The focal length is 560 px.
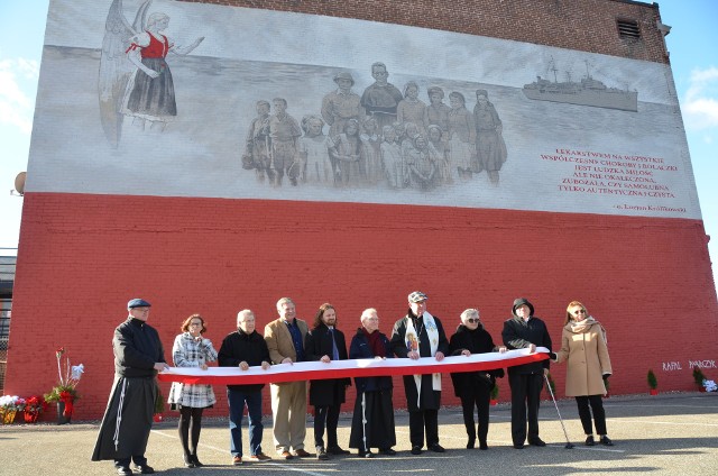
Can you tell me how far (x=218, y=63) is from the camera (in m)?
12.4

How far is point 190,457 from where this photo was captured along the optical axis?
18.1 feet

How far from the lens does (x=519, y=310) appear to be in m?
6.58

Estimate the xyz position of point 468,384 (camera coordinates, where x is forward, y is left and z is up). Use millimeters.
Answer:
(6406, -1247, -1669)

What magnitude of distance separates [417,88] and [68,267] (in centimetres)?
859

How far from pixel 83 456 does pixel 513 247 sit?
970 centimetres

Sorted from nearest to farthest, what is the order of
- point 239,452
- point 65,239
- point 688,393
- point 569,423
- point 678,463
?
point 678,463 < point 239,452 < point 569,423 < point 65,239 < point 688,393

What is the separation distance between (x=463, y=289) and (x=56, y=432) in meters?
8.18

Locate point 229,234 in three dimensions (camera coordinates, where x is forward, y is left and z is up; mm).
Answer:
(11453, 2641, 80)

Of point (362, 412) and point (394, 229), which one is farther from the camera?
point (394, 229)

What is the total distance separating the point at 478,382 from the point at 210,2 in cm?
1053

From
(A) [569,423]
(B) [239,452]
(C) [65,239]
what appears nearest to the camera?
(B) [239,452]

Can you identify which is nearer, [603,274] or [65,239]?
[65,239]

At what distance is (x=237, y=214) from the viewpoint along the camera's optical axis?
11.6 meters

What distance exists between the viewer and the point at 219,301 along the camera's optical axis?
1112 centimetres

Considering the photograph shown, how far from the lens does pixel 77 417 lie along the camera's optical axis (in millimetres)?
10078

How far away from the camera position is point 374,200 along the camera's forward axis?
1249cm

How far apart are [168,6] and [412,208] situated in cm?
702

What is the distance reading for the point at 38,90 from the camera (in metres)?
11.2

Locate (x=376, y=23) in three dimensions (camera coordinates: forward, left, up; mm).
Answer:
(13711, -424, 5242)

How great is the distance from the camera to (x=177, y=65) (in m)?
12.1

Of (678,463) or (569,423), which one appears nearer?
(678,463)

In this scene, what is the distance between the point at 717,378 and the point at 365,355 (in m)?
11.5
